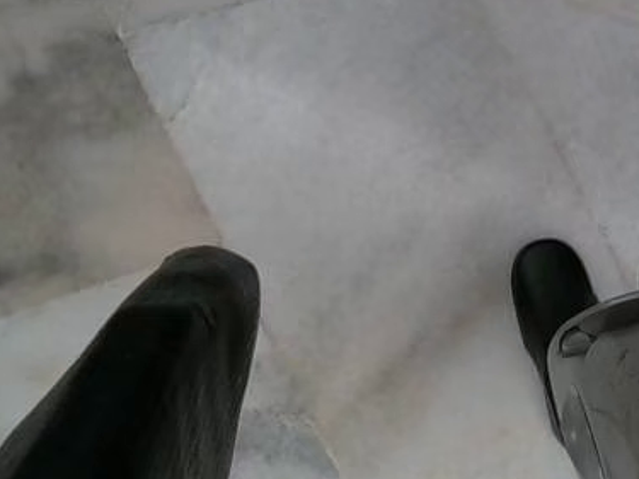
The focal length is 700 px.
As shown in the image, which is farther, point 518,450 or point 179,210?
point 179,210

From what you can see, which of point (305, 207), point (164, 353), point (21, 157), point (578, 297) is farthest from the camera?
point (21, 157)

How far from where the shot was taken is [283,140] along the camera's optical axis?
66.0 cm

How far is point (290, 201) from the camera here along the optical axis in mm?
662

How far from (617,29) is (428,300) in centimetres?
30.1

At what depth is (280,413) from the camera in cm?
67.3

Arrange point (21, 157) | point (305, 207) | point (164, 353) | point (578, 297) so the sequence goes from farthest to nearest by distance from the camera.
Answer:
point (21, 157) → point (305, 207) → point (578, 297) → point (164, 353)

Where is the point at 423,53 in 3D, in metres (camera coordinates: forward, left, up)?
(0.630, -0.096, 0.171)

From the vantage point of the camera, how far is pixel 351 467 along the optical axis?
0.660 metres

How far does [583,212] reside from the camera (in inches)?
23.89

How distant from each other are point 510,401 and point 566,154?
0.763 ft

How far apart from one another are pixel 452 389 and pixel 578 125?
269 millimetres

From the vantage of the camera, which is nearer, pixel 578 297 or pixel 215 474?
pixel 215 474

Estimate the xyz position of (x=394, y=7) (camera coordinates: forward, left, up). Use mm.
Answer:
(634, -69, 215)

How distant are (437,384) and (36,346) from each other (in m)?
0.394

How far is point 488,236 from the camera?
2.051 feet

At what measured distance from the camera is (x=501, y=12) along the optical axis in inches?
24.19

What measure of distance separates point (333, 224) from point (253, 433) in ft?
0.702

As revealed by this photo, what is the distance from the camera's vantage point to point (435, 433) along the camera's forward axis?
25.25 inches

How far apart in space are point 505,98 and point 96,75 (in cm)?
39.2

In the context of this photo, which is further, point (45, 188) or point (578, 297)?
point (45, 188)

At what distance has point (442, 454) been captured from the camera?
25.23 inches

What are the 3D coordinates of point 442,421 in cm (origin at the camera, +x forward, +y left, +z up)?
(64.0, -11.4, -16.9)
